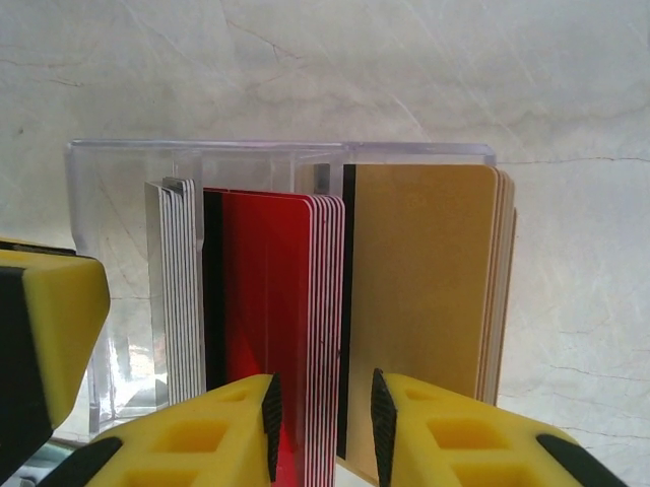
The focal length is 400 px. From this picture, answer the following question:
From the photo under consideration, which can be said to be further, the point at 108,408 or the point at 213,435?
the point at 108,408

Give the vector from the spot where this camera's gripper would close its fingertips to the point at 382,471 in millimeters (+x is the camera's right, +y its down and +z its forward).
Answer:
(11, 12, -11)

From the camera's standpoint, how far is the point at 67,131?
13.8 cm

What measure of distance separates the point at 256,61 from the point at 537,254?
5.13 inches

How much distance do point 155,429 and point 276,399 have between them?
2.8cm

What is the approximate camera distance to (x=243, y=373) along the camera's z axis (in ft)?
0.36

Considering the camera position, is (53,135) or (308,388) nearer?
(308,388)

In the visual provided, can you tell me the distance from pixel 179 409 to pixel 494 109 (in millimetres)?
143

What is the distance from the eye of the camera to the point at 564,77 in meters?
0.15

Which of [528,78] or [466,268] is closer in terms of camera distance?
[466,268]

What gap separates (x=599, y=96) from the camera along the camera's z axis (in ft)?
0.49

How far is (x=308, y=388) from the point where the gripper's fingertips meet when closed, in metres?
0.005

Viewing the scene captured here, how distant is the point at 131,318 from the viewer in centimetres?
15.1

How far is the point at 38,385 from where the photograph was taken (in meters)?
0.08

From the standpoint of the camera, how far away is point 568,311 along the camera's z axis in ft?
0.54

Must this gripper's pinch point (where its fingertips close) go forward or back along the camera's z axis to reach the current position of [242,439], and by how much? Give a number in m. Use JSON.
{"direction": "back", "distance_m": 0.030}

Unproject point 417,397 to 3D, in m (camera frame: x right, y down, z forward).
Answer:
(0.019, 0.030, 0.078)

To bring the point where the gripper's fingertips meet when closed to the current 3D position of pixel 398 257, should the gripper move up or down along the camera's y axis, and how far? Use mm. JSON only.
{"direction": "up", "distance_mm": 32}

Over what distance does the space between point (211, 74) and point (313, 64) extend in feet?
0.12

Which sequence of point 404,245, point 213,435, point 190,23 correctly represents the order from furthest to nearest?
point 190,23
point 404,245
point 213,435

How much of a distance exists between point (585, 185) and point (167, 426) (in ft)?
0.55

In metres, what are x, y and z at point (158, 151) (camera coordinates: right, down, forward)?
(-0.057, -0.033, 0.141)

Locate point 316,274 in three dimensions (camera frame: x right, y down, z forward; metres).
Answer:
(-0.001, 0.007, 0.090)

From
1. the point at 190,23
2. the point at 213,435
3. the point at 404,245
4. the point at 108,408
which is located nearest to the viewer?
the point at 213,435

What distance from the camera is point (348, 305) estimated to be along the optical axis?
0.10 metres

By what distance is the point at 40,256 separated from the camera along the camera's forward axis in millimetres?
91

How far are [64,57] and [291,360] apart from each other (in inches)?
5.03
